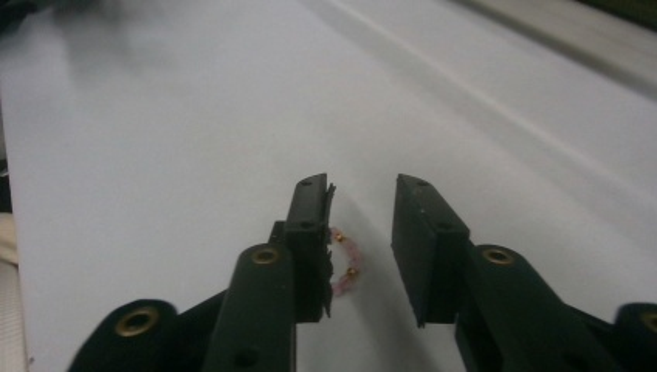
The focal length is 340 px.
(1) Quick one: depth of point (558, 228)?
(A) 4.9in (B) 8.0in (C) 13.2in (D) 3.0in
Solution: (A)
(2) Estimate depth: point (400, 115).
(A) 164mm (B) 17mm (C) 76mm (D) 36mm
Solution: (A)
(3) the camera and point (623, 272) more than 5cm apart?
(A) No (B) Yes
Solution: (B)
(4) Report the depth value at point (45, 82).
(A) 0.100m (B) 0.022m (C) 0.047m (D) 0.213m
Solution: (D)
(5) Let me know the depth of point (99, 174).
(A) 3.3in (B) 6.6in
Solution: (B)
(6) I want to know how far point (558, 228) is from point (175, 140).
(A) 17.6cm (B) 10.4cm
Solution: (A)
